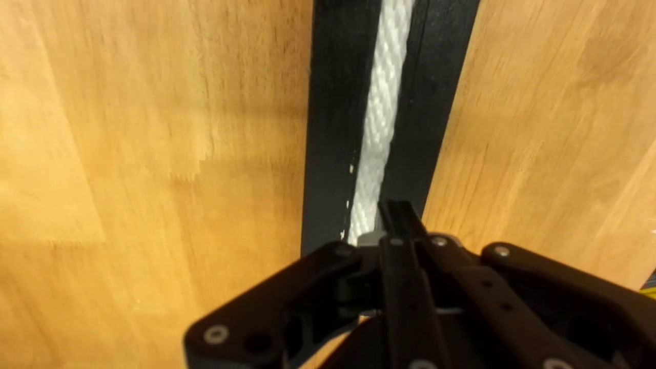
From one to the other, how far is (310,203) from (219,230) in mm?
115

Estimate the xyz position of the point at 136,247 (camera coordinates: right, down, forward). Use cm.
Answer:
(-14.9, 4.7, 29.0)

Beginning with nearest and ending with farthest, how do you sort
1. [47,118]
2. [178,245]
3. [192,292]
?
[47,118]
[178,245]
[192,292]

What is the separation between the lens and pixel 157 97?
0.227m

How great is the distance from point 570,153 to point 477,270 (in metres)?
0.206

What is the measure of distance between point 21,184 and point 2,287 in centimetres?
11.3

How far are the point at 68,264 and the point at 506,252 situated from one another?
12.56 inches

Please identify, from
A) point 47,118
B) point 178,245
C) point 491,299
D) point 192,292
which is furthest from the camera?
point 192,292

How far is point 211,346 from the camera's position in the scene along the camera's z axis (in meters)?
0.081

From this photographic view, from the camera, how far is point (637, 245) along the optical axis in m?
0.310

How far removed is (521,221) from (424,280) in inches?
9.01

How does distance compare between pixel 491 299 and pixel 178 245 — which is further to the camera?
pixel 178 245

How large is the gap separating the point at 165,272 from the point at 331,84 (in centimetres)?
22.5

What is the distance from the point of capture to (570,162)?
264 millimetres

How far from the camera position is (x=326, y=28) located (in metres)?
0.153

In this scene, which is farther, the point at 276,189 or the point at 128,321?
the point at 128,321

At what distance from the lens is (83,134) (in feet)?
0.779

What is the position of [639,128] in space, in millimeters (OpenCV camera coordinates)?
(207, -39, 252)

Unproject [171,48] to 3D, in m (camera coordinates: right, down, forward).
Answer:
(-0.089, -0.078, 0.212)

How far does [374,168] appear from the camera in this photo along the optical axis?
0.190m

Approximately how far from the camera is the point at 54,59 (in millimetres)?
212

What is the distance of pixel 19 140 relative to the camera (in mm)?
238

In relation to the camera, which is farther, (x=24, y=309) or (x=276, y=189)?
(x=24, y=309)
